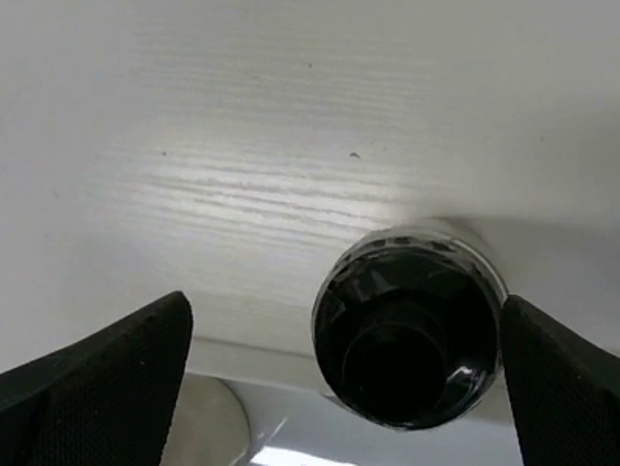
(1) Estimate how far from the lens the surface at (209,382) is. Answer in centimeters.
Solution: 30.1 cm.
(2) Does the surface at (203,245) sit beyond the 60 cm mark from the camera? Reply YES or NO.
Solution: NO.
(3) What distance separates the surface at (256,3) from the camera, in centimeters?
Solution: 29.2 cm.
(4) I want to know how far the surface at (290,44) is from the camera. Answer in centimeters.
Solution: 28.9 cm from the camera.
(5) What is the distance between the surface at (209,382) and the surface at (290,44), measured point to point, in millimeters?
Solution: Just about 166 mm.
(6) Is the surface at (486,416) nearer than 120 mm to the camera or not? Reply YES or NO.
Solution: NO.
